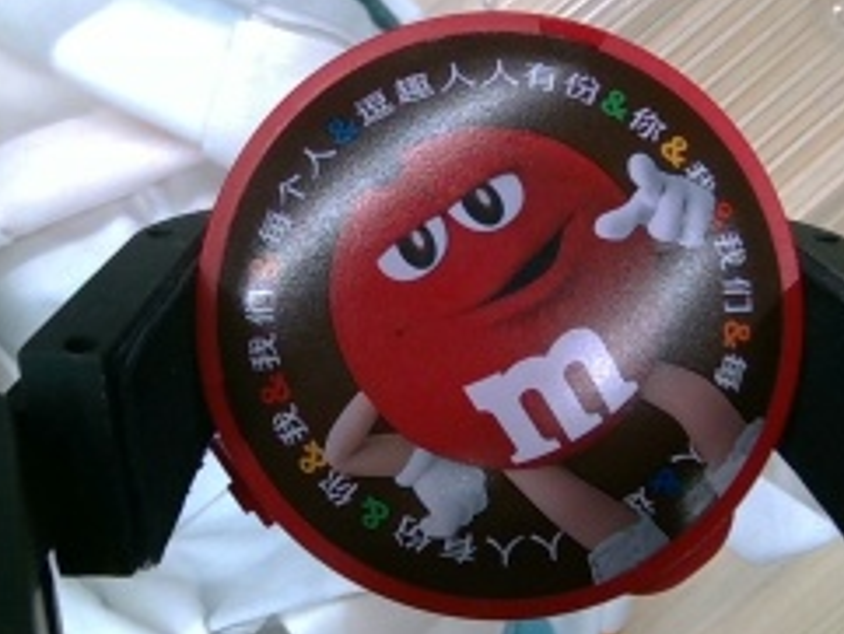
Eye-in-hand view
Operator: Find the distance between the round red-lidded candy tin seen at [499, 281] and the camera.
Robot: around 8 cm
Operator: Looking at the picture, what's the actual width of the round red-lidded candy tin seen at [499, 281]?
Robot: around 7 cm
